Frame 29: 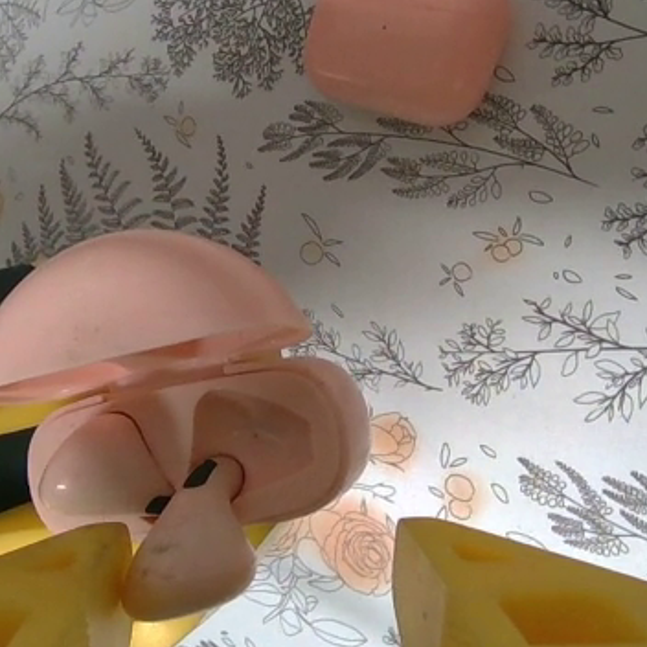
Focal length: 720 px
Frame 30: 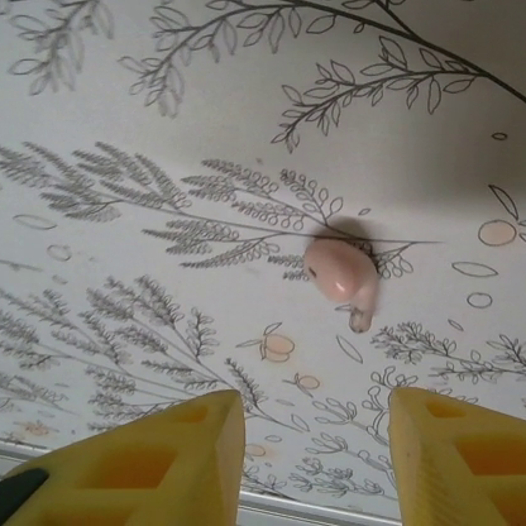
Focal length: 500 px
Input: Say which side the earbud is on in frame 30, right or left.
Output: right
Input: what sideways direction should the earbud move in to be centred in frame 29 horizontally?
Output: right
